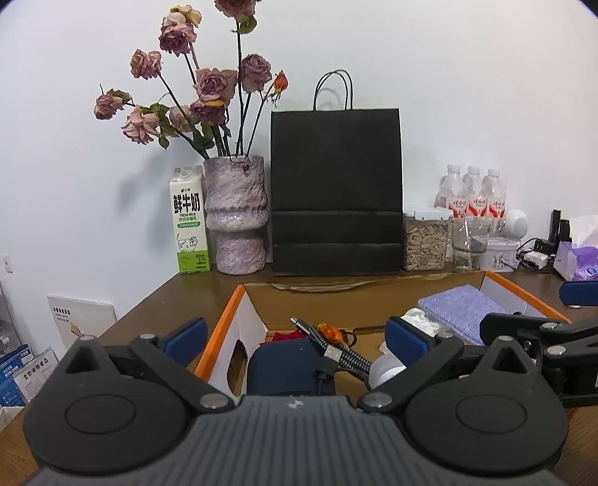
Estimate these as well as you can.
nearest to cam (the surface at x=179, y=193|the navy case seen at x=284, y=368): navy case seen at x=284, y=368
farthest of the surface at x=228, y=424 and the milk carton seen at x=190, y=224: milk carton seen at x=190, y=224
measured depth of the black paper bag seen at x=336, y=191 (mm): 520
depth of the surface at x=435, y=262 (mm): 542
